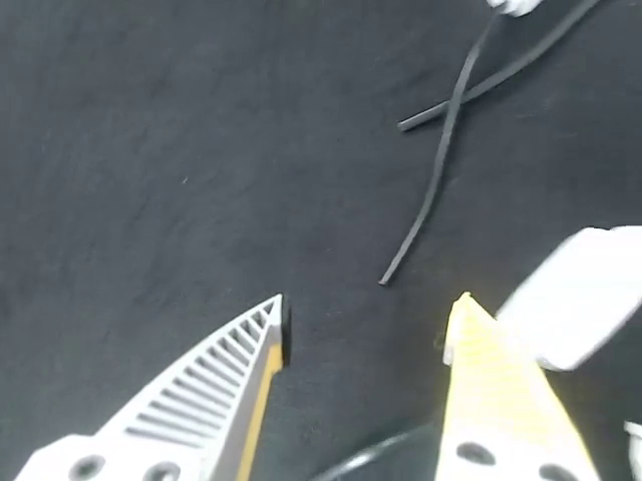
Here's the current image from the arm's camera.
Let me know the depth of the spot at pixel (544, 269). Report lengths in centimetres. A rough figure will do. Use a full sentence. From the lens, the spot at pixel (544, 269) is about 17 cm away.
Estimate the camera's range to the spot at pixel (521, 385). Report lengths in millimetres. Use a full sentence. The z-distance from the camera to the spot at pixel (521, 385) is 92 mm.
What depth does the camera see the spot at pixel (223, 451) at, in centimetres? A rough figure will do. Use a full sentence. The range from the camera to the spot at pixel (223, 451) is 8 cm.
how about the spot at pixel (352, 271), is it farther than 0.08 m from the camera yep
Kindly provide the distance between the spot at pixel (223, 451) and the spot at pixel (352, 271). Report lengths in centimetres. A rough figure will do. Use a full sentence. The actual distance between the spot at pixel (223, 451) and the spot at pixel (352, 271) is close to 12 cm.
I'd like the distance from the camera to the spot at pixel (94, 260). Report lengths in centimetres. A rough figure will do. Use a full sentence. The distance from the camera to the spot at pixel (94, 260) is 21 cm.
